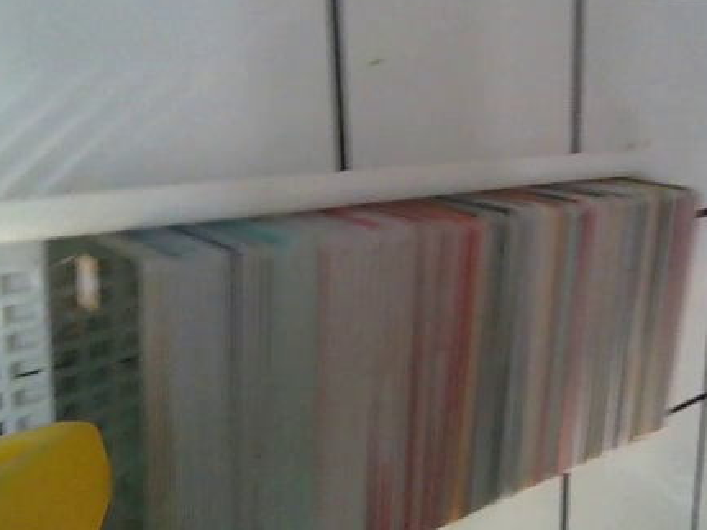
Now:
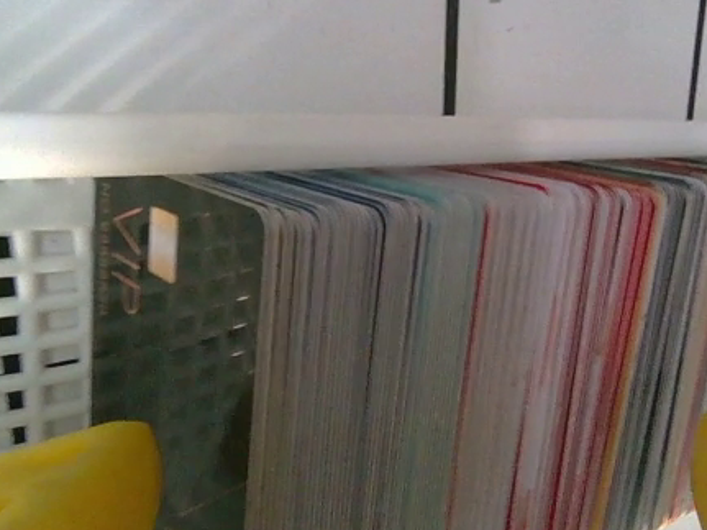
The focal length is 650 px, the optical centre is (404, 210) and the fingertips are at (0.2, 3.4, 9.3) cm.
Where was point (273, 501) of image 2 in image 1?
[164, 467]
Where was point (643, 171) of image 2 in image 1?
[487, 202]
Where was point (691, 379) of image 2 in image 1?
[537, 367]
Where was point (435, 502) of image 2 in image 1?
[304, 468]
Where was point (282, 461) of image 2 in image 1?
[169, 439]
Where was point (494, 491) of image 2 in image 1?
[356, 459]
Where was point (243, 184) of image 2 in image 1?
[146, 238]
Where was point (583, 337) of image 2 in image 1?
[423, 338]
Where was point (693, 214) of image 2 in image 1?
[518, 236]
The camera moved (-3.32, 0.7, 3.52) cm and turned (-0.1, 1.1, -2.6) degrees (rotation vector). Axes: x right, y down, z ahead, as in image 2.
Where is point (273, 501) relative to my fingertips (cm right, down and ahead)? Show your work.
Same point in image 1: (164, 467)
Lens distortion: small
Corrected for the turn = (164, 467) rotated by (0.1, -1.1, 2.6) degrees = (138, 456)
Disparity in x = 138 - 273 = -135 px
Pixels from centre = 138 - 404 = -266 px
Depth = (focal length * move right - pixels from centre * move ahead) / disparity = (650 * (-3.32) - (-266) * 3.52) / (-135) = (-2158 - (-936.32)) / (-135) = -1221.68 / (-135) = 9.0 cm
Right of the camera = (x - centre x) * depth / focal length = (273 - 404) * 9.0 / 650 = -1.8 cm
Down from the camera = (y - centre y) * depth / focal length = (501 - 210) * 9.0 / 650 = 4.0 cm
Offset = (right, down, depth) - fingertips = (-1.8, 4.0, 9.0) - (0.2, 3.4, 9.3) = (-2.0, 0.6, -0.3) cm
Would the fingertips close on that exact spot? maybe
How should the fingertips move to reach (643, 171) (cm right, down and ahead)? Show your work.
Same point in image 1: (487, 202)
Lens distortion: small
Corrected for the turn = (487, 202) rotated by (0.1, -1.1, 2.6) degrees = (475, 204)
Disparity in x = 475 - 643 = -168 px
Pixels from centre = 475 - 404 = 71 px
Depth = (focal length * move right - pixels from centre * move ahead) / disparity = (650 * (-3.32) - 71 * 3.52) / (-168) = (-2158 - 249.92) / (-168) = -2407.92 / (-168) = 14.3 cm
Right of the camera = (x - centre x) * depth / focal length = (643 - 404) * 14.3 / 650 = 5.3 cm
Down from the camera = (y - centre y) * depth / focal length = (171 - 210) * 14.3 / 650 = -0.9 cm
Offset = (right, down, depth) - fingertips = (5.3, -0.9, 14.3) - (0.2, 3.4, 9.3) = (5.1, -4.3, 5.0) cm
Would the fingertips close on that exact spot? no
